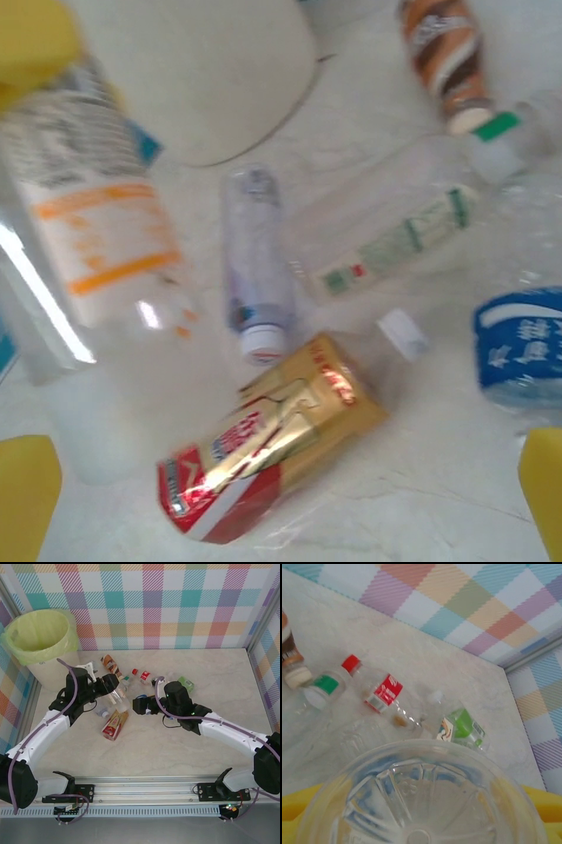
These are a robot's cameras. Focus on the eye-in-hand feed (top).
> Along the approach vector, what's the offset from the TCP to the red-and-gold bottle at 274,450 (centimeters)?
12.0 centimeters in the pointing direction.
